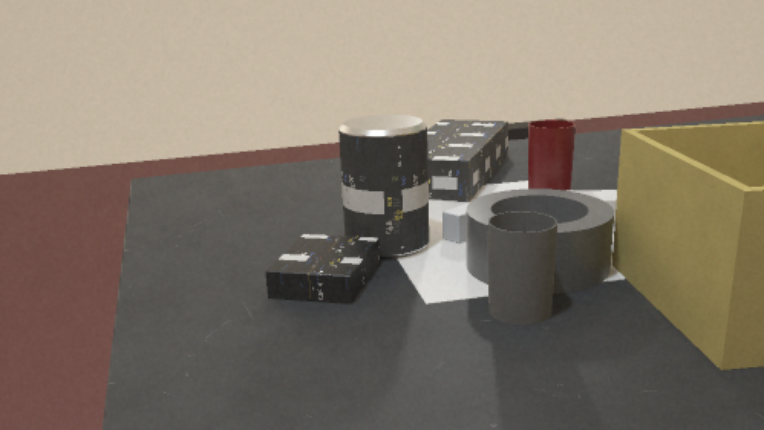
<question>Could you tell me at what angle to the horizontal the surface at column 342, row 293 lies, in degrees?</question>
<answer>about 90 deg</answer>
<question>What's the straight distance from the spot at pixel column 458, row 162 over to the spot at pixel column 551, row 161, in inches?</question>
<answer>about 3.7 inches</answer>
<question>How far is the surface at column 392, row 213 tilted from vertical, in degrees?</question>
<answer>about 0 deg</answer>
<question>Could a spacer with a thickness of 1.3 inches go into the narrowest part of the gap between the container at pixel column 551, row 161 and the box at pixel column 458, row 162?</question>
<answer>yes</answer>
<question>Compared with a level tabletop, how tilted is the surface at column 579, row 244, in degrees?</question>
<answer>about 90 deg</answer>
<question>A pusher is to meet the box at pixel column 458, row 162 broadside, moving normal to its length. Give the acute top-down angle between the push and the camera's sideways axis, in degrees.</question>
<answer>about 20 deg</answer>
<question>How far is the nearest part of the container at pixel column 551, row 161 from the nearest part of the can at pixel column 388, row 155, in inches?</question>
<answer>about 5.4 inches</answer>
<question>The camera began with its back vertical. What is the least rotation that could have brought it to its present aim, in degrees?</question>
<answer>about 18 deg</answer>
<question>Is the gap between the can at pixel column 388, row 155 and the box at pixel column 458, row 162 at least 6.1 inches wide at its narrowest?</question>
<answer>no</answer>
